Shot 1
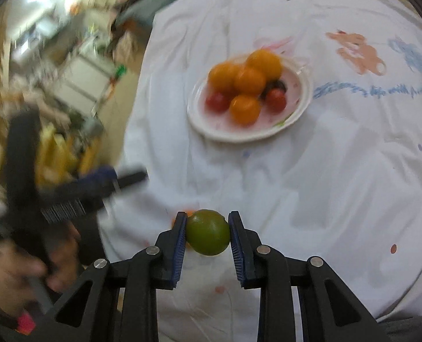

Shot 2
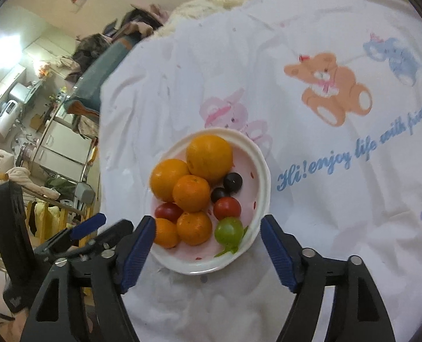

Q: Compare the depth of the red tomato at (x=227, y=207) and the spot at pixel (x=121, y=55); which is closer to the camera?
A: the red tomato at (x=227, y=207)
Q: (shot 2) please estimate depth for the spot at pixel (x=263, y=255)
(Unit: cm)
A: about 16 cm
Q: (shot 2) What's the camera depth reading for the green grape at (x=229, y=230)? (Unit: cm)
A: about 17 cm
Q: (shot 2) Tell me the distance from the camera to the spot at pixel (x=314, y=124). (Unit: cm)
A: about 17 cm
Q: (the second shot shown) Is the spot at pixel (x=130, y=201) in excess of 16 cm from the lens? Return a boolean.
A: true
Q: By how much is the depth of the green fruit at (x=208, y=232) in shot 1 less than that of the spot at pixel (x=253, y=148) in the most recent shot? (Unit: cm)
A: 10 cm
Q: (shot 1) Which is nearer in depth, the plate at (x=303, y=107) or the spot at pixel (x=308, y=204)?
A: the spot at pixel (x=308, y=204)
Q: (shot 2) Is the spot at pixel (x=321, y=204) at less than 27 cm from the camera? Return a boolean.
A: true
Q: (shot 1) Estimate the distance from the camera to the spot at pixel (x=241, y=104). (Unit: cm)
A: about 23 cm
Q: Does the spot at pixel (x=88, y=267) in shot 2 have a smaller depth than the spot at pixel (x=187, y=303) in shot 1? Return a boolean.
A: true
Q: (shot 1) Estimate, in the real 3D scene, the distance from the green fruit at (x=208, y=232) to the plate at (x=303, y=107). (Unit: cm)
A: about 19 cm
